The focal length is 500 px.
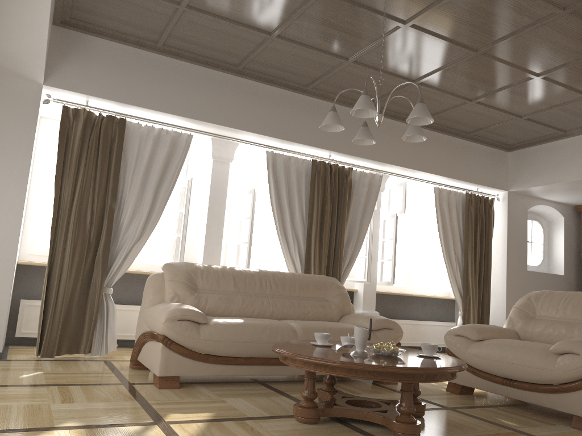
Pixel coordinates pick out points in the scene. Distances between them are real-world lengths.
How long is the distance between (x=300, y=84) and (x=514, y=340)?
323 centimetres

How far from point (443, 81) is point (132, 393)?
3981 millimetres

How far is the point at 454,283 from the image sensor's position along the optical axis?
259 inches

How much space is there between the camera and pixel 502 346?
3751 mm

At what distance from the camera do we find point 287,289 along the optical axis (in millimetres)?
4579

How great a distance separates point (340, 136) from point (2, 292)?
3.66 metres

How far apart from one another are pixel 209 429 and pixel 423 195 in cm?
572

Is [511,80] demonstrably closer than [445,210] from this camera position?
Yes

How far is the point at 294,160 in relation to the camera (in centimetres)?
560

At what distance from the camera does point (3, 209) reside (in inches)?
161

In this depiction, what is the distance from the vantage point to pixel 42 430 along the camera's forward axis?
2334 mm

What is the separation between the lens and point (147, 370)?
4028 millimetres

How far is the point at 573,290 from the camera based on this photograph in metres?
7.41

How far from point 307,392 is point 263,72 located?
3.39 m

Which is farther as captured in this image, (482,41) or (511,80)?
(511,80)

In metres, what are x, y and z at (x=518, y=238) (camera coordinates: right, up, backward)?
(3.13, -0.28, -6.95)

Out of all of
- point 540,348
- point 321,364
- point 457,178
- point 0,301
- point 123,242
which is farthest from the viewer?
point 457,178

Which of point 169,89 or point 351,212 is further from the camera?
point 351,212

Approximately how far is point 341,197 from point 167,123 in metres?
2.09

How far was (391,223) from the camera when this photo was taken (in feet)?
23.7

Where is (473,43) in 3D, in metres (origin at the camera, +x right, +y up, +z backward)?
(1.54, 1.47, -4.25)

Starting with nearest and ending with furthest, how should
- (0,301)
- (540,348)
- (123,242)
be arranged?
(540,348) < (0,301) < (123,242)

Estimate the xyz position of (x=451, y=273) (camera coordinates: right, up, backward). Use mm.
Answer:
(2091, -729, -6563)
